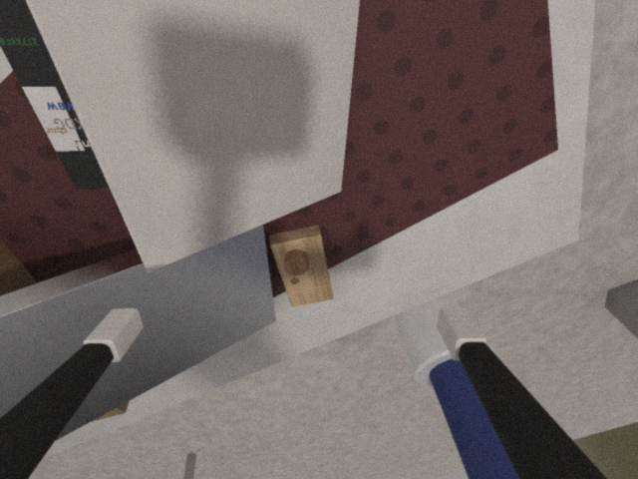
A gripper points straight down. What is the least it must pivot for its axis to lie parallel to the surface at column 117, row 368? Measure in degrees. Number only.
62
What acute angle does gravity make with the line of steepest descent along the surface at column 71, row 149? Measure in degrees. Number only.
90
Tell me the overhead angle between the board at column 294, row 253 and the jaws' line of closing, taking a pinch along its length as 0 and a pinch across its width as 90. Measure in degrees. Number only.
81
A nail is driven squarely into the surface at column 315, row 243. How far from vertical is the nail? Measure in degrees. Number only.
0
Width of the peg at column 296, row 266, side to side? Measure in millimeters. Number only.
19
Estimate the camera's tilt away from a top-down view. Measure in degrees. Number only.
41
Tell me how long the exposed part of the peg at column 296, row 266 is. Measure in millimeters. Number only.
9
